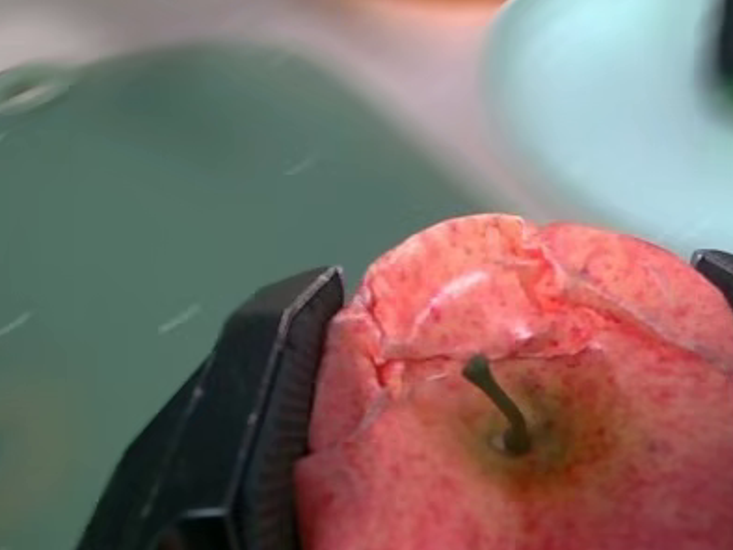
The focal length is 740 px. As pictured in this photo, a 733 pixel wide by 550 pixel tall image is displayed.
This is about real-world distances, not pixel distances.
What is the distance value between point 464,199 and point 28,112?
16.5 cm

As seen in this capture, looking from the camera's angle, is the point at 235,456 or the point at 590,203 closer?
the point at 235,456

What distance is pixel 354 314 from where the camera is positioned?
0.089m

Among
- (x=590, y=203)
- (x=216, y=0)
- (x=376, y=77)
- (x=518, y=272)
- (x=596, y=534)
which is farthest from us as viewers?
(x=216, y=0)

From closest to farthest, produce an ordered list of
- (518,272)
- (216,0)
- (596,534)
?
(596,534) < (518,272) < (216,0)

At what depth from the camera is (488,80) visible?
0.883 ft

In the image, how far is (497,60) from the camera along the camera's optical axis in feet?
0.903

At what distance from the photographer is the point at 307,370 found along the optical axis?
0.081 metres

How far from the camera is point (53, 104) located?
0.920ft

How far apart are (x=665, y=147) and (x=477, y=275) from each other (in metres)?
0.182

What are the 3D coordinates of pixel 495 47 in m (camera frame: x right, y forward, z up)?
(0.050, 0.278, 0.089)

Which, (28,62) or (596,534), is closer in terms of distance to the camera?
(596,534)

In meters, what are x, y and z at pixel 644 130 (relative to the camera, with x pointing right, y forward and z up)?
(0.098, 0.247, 0.051)

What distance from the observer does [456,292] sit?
0.284 ft

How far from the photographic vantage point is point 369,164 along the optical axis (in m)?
0.247

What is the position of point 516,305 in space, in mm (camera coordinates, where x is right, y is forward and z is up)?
(17, 84, -3)

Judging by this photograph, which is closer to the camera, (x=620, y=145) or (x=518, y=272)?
(x=518, y=272)

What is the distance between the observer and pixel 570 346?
0.078 m

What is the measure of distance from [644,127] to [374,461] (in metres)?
0.215

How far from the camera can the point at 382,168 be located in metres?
0.245

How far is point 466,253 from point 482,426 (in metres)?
0.025
